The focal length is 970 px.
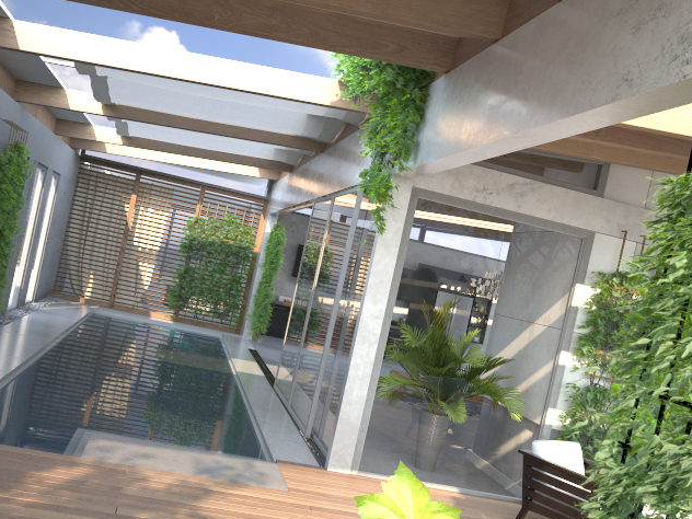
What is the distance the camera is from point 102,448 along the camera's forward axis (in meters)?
7.74

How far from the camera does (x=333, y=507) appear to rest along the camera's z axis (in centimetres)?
729

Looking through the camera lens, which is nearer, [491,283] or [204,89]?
[491,283]

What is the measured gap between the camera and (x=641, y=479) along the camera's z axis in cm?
316

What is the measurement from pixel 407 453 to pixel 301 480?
123 cm

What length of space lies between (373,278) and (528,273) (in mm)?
1481

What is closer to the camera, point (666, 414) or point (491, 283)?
point (666, 414)

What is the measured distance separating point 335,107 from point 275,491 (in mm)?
4201

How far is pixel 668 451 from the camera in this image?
308cm

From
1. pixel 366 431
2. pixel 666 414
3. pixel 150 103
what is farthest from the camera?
pixel 150 103

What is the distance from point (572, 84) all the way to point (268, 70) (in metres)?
5.50

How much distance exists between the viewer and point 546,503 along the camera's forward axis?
759 cm

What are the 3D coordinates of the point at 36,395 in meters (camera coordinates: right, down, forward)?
(-3.07, 1.36, 9.84)

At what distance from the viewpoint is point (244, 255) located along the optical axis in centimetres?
2176

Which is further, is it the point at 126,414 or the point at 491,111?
the point at 126,414

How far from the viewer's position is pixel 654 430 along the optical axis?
3397mm

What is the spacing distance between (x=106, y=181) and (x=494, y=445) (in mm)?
15062

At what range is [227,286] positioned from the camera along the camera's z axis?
21726mm

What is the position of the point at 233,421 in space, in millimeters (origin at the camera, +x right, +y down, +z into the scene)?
(-1237, 1787, 10752)

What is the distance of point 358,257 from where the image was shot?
9.96m

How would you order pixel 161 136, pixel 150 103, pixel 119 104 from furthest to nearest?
pixel 161 136
pixel 119 104
pixel 150 103

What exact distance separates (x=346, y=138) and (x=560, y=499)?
584 cm

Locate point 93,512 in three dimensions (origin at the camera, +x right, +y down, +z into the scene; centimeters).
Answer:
(-153, 154, 592)
